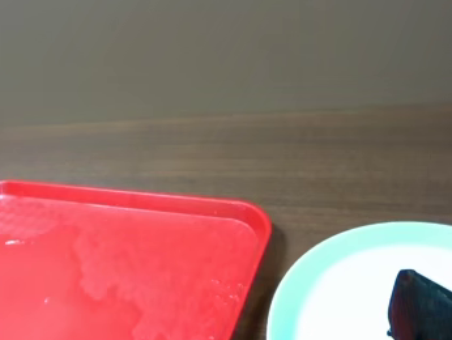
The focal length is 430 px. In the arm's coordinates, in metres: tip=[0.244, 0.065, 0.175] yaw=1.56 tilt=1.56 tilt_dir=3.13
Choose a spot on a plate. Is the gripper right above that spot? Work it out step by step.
Plate: at (328, 311)
Spot straight below the gripper: below the picture
Offset right in the picture ~ 0.064 m
Offset up in the picture ~ 0.142 m
Picture right, in the arm's axes = (cos(yaw), sin(yaw)) = (cos(1.56), sin(1.56)) = (0.011, 1.000)
Picture up, in the arm's axes = (-sin(yaw), cos(yaw)) = (-1.000, 0.011)
Move = offset right * picture right + offset up * picture up = 0.064 * (0.011, 1.000) + 0.142 * (-1.000, 0.011) = (-0.141, 0.066) m
Target = tip + move = (0.244, 0.065) + (-0.141, 0.066) = (0.103, 0.131) m
Length of the move = sqrt((-0.141)**2 + 0.066**2) = 0.156 m
Lined up (within 0.02 m)? 0.156 >= 0.02, so no
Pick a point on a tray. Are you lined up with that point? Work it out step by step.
Tray: at (116, 270)
Spot straight below the gripper: below the picture
Offset right in the picture ~ -0.102 m
Offset up in the picture ~ 0.222 m
Picture right, in the arm's axes = (cos(yaw), sin(yaw)) = (cos(1.56), sin(1.56)) = (0.011, 1.000)
Picture up, in the arm's axes = (-sin(yaw), cos(yaw)) = (-1.000, 0.011)
Move = offset right * picture right + offset up * picture up = -0.102 * (0.011, 1.000) + 0.222 * (-1.000, 0.011) = (-0.223, -0.100) m
Target = tip + move = (0.244, 0.065) + (-0.223, -0.100) = (0.021, -0.035) m
Length of the move = sqrt((-0.223)**2 + (-0.100)**2) = 0.244 m
Lined up (within 0.02 m)? 0.244 >= 0.02, so no
